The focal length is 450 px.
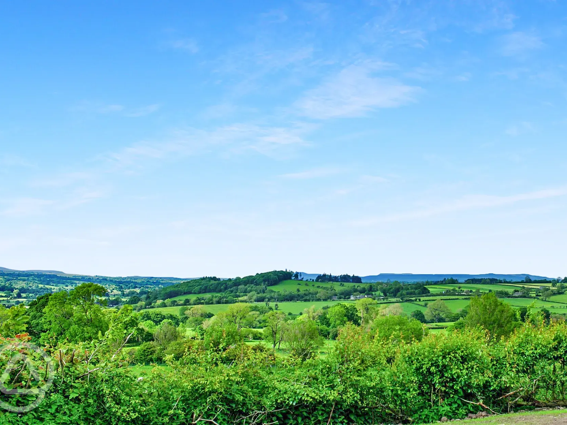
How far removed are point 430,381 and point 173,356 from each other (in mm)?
9232

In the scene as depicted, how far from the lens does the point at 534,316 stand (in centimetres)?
3041

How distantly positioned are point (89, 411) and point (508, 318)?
63565 mm

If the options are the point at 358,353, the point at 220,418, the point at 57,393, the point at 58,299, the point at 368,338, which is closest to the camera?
the point at 57,393

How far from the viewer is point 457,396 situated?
16.2 meters

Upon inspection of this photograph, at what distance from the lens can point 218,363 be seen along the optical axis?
14.1 meters

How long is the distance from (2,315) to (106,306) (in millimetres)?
13362

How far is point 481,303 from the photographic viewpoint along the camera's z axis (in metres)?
63.0

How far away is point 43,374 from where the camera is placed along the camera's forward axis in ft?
33.7

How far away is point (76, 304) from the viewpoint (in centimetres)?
4614

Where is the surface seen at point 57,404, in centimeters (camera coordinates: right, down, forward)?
(-528, 449, 1043)

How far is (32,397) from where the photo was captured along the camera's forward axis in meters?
9.94

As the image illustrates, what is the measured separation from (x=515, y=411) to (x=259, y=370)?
10301 mm

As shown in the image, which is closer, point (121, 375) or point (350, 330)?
point (121, 375)

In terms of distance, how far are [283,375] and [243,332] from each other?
219ft

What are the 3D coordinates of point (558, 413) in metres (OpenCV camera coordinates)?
(9.30, 6.79, 15.07)

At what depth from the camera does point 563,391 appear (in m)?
18.2

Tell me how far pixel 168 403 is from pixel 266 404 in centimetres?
293

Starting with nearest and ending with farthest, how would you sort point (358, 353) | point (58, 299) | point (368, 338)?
point (358, 353), point (368, 338), point (58, 299)

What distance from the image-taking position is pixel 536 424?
12419 millimetres

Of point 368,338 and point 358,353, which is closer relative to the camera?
point 358,353

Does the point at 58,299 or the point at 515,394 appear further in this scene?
the point at 58,299

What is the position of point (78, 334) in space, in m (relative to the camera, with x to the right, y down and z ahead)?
(-19.95, 11.89, 43.61)
